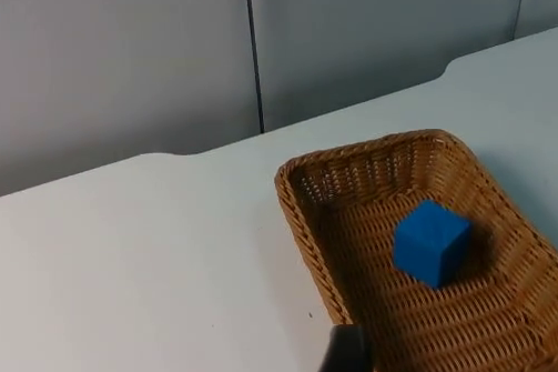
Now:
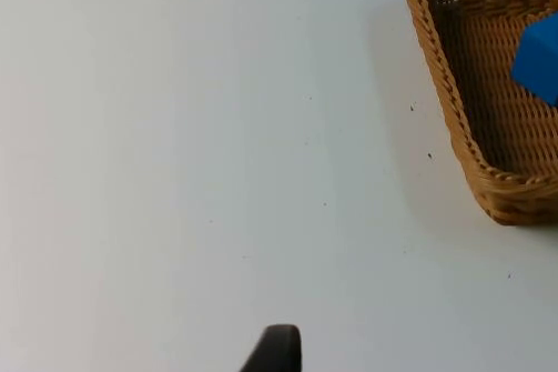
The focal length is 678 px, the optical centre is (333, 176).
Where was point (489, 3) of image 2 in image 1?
[361, 192]
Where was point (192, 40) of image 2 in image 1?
[83, 286]
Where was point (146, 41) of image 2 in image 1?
[36, 298]
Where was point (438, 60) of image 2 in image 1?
[323, 278]
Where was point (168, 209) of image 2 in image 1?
out of view
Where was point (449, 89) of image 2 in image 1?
[339, 309]
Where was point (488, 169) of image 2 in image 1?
out of view
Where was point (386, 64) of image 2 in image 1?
[278, 271]
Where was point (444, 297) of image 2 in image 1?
out of view
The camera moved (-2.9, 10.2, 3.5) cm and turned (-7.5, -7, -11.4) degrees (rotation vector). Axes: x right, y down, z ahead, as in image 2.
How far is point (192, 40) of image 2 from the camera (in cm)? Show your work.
Match in image 1: (83, 286)
Lens distortion: small
Corrected for the turn = (83, 286) rotated by (7.5, 7, 11.4) degrees = (167, 153)
Shift in y = 153 - 40 = 113 px
Pixels from centre = 153 - 176 = -23 px
Depth = (focal length * move down - pixels from centre * move ahead) / shift = (678 * 10.2 - (-23) * 3.5) / 113 = (6915.6 - (-80.5)) / 113 = 6996.1 / 113 = 61.9 cm
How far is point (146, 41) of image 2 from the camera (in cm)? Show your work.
Match in image 1: (36, 298)
Lens distortion: small
Corrected for the turn = (36, 298) rotated by (7.5, 7, 11.4) degrees = (124, 155)
Shift in y = 155 - 41 = 114 px
Pixels from centre = 155 - 176 = -21 px
Depth = (focal length * move down - pixels from centre * move ahead) / shift = (678 * 10.2 - (-21) * 3.5) / 114 = (6915.6 - (-73.5)) / 114 = 6989.1 / 114 = 61.3 cm
